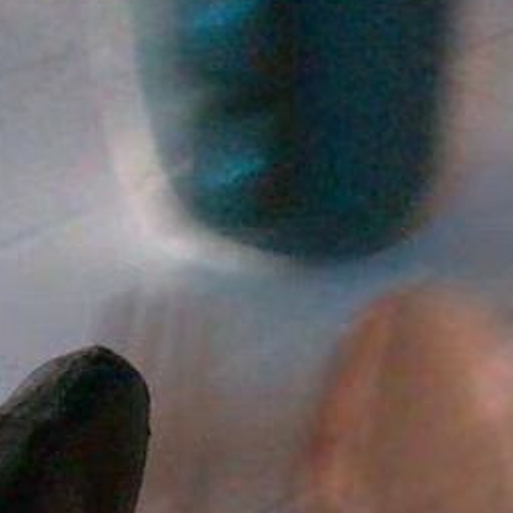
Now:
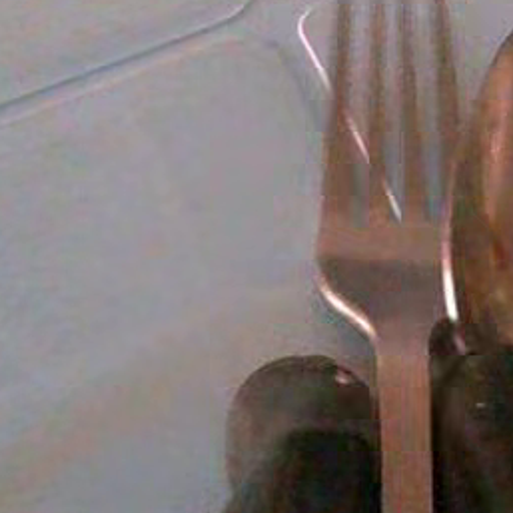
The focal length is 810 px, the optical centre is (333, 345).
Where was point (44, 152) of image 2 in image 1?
out of view
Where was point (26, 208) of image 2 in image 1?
out of view
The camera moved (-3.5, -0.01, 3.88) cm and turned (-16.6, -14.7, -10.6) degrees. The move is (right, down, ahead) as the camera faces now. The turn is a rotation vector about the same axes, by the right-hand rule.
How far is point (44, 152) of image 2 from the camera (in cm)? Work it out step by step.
Same point in image 1: out of view, so can't triangulate
Estimated depth ≈ 13.7 cm
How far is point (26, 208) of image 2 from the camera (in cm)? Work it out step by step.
Same point in image 1: out of view, so can't triangulate
Estimated depth ≈ 13.1 cm
